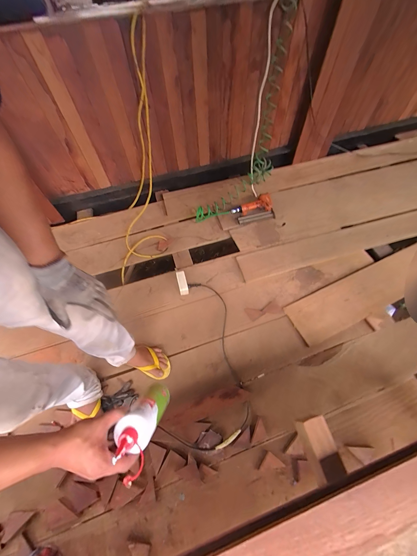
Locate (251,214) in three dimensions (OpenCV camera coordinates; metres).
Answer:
(0.242, -0.359, 1.278)

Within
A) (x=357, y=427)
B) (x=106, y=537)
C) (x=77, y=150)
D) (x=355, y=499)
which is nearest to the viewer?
(x=355, y=499)

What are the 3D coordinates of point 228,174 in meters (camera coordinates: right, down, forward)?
(0.140, -0.709, 1.539)

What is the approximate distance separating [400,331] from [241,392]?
0.721m

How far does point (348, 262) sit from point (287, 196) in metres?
0.493

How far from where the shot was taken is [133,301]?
1.054 m

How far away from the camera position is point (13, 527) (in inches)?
26.96

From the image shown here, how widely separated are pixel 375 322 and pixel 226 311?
0.639 m

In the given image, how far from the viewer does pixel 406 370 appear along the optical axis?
2.844 ft

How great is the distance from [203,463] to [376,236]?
51.38 inches

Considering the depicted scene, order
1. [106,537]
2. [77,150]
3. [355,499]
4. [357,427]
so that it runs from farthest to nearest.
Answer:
1. [77,150]
2. [357,427]
3. [106,537]
4. [355,499]

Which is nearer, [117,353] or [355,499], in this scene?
[355,499]

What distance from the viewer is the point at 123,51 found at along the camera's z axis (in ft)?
2.856

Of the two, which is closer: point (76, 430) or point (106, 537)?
point (76, 430)

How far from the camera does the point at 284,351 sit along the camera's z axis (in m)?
0.918

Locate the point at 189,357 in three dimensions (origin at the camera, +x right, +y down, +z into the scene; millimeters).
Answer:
(-78, 326, 929)

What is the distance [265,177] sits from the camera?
1375mm

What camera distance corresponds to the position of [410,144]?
146.7 cm

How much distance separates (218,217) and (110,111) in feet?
2.282

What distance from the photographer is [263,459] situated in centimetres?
75.2

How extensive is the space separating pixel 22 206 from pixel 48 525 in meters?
0.942

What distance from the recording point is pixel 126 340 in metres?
0.791

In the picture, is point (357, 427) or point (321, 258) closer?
point (357, 427)
